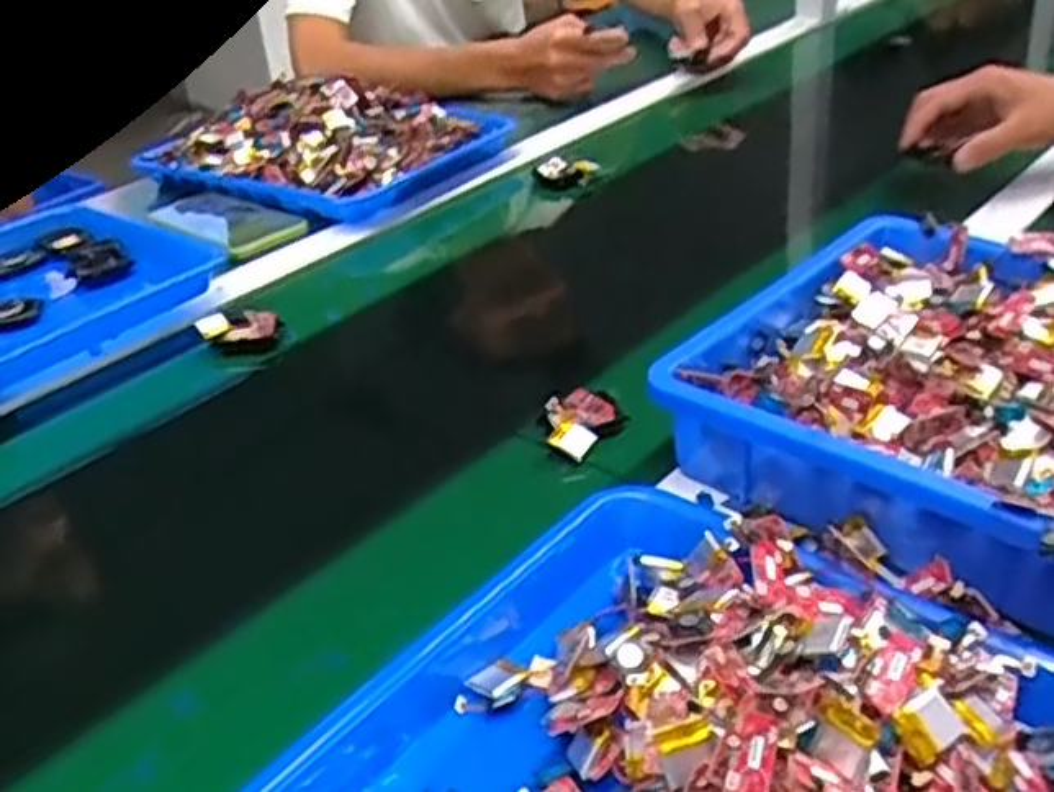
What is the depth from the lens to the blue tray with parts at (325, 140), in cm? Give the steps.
Opposite edges: (134, 168), (514, 124)
True size across the line of sight ≈ 36.2 cm
Size in the image = √((514 - 134)² + (168 - 124)²) = 383 px
Focal length ≈ 1030 px
Depth = focal length × true size / size in the image = 1030 × 36.2 / 383 = 97.4 cm
